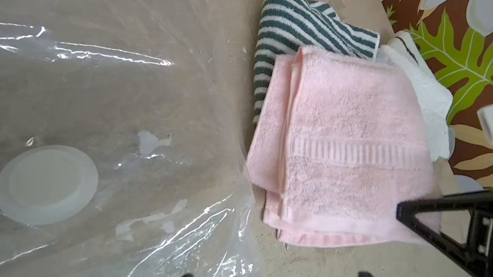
### Which way, up or down in the image, would the striped towel near x=298, y=22 have to slide to end up at the pink towel near x=338, y=159? Format: JSON
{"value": "down"}

### Is a gripper opening of 8 cm wide enough to fit around the pink towel near x=338, y=159? Format: JSON
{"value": false}

### If we moved the pink towel near x=338, y=159 instead of the camera, which way sideways would it need to go to be horizontally centred in the photo? Format: JSON
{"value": "left"}

